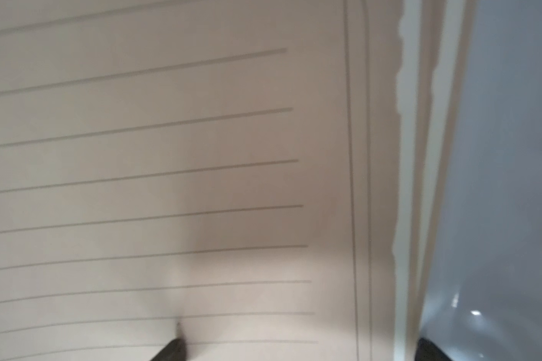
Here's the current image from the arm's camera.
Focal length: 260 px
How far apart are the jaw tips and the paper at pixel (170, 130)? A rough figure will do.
roughly 3 inches
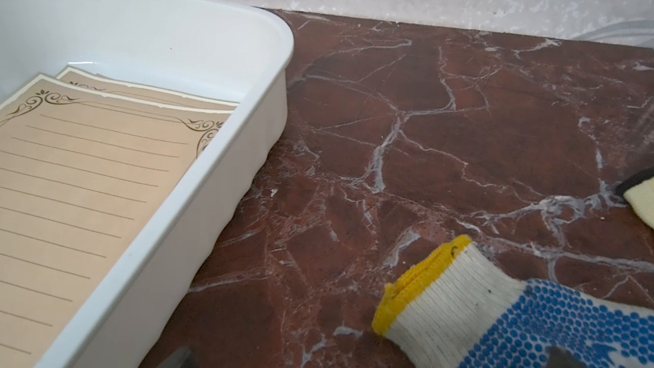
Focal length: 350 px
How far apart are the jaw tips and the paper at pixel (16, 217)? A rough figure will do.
roughly 9 inches
